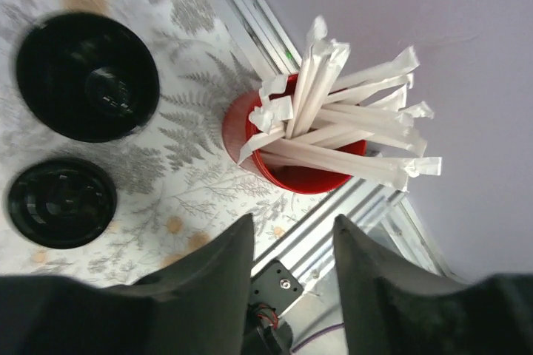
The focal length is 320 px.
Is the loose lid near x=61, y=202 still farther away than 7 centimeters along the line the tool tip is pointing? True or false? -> True.
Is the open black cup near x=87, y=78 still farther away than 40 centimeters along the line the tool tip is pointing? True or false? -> False.
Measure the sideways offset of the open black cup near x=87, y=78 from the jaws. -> Left by 19.3 centimeters.
